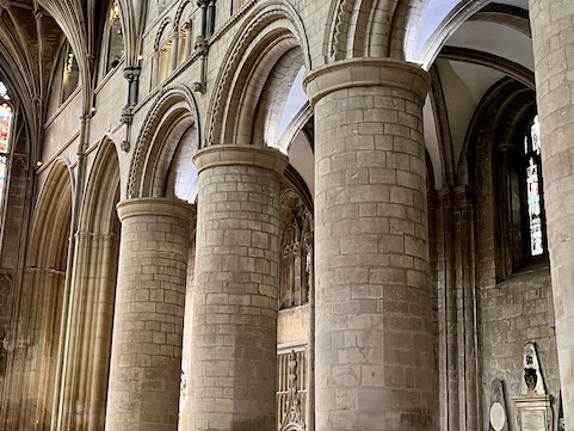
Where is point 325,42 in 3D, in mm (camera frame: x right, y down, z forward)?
(495, -2246, 12283)

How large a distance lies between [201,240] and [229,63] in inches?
116

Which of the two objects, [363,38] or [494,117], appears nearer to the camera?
[363,38]

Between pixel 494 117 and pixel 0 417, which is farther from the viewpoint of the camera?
pixel 0 417

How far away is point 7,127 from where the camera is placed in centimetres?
3019

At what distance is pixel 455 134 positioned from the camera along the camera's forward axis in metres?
19.6

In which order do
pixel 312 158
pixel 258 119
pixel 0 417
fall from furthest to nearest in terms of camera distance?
pixel 0 417, pixel 312 158, pixel 258 119

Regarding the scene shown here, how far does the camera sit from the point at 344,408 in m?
10.4

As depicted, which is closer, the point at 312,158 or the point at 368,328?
the point at 368,328

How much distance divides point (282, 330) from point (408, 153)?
532 inches

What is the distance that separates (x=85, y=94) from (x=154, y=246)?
294 inches

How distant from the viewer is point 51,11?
83.5ft

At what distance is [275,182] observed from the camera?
15.5m

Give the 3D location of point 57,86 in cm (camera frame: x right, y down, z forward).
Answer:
(-712, -399, 2895)

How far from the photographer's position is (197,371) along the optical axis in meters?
14.3

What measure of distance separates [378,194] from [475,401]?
8.59 meters

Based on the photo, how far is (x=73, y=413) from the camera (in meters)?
21.2

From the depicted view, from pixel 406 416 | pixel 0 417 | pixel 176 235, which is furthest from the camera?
pixel 0 417

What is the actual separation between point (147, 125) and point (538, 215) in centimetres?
783

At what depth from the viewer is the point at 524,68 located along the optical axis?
693 inches

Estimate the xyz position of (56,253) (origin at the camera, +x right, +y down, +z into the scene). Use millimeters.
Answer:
(-7073, 1176, 28986)

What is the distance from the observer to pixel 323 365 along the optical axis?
10831mm

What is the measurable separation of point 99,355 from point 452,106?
9.44m
